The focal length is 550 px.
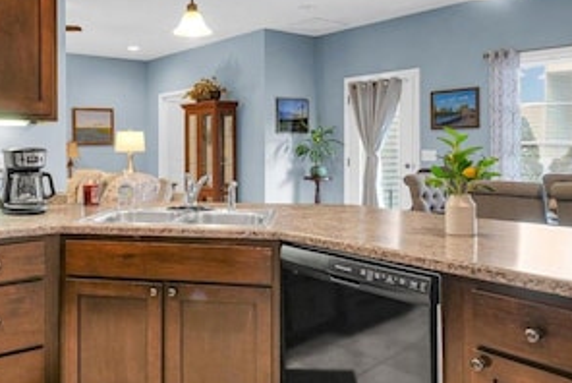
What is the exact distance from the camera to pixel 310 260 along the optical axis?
2110 mm

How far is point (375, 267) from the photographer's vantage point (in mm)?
1895

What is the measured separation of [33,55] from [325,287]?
5.60 feet

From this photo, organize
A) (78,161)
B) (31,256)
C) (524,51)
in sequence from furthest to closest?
(78,161)
(524,51)
(31,256)

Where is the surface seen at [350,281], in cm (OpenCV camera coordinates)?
(20, 30, 198)

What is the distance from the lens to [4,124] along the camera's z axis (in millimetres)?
2609

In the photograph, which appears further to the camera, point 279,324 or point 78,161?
point 78,161

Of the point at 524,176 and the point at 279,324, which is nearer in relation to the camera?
the point at 279,324

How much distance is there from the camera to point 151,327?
2.30 metres

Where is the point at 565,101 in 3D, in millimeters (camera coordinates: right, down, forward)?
(2498, -864, 5546)

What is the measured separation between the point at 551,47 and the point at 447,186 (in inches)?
155

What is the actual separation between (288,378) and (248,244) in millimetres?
534

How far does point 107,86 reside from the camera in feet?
27.9

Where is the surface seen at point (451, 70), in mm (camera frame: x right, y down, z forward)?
(1680, -1301, 6097)

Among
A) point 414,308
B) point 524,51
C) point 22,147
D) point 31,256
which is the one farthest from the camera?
point 524,51

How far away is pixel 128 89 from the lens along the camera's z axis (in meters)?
8.75

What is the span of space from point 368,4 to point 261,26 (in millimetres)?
1358

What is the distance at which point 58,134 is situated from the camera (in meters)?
2.84

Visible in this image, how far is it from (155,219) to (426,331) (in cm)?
148

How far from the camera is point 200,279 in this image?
226 centimetres

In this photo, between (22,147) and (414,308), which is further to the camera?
(22,147)

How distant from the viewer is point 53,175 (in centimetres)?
283

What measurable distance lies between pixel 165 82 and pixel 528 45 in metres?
5.15
